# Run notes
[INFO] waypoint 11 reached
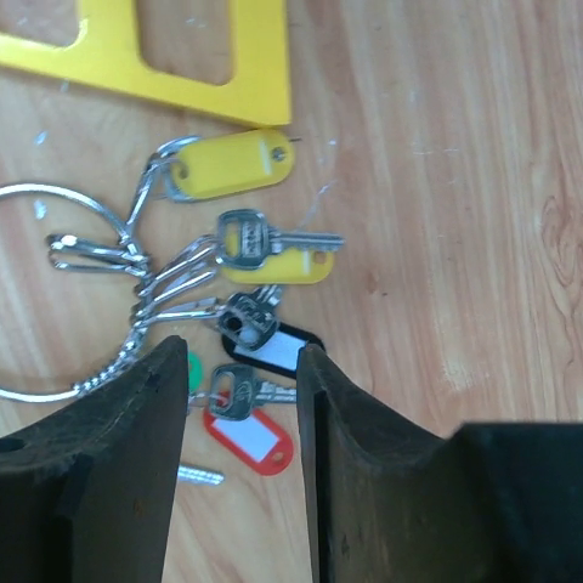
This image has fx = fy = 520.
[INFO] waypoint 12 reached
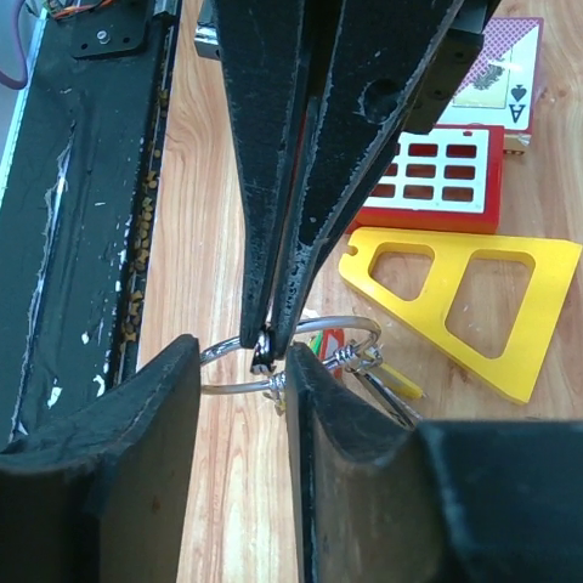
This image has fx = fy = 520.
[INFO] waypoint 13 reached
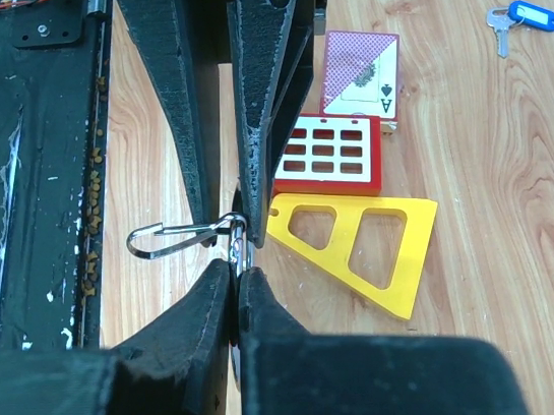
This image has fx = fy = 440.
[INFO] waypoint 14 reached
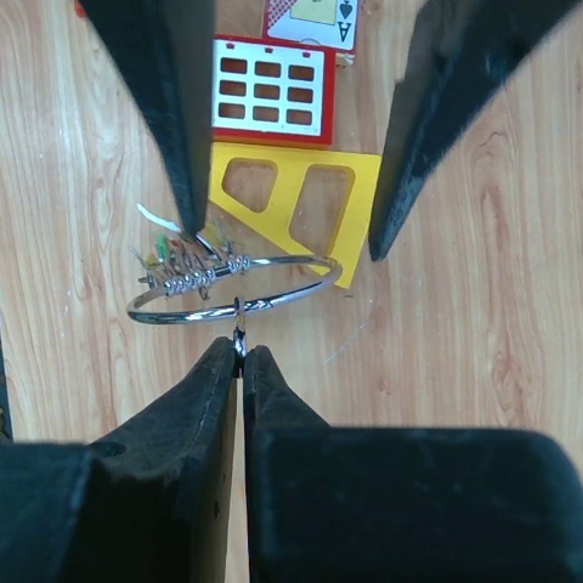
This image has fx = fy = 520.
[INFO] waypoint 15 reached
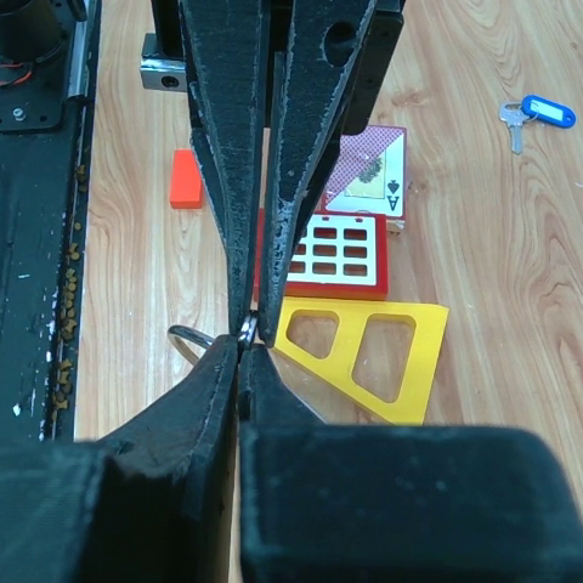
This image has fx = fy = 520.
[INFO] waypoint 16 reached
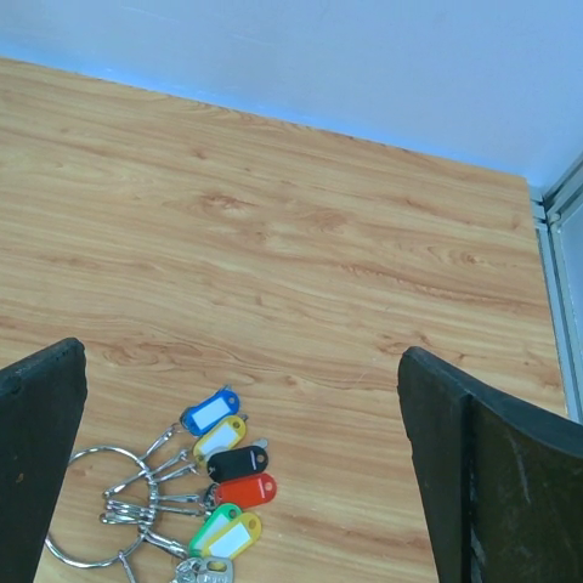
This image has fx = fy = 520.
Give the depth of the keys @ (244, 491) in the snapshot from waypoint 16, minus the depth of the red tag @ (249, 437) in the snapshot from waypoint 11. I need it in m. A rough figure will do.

0.16 meters.

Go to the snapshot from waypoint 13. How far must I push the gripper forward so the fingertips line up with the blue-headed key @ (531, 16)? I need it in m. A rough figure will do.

0.32 meters.

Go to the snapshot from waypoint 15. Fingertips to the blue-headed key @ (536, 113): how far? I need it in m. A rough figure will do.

0.42 meters.

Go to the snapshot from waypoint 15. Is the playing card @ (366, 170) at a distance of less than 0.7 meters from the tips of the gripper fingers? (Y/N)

Y.

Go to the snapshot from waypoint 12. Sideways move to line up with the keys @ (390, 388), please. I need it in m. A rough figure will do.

Right by 0.08 meters.

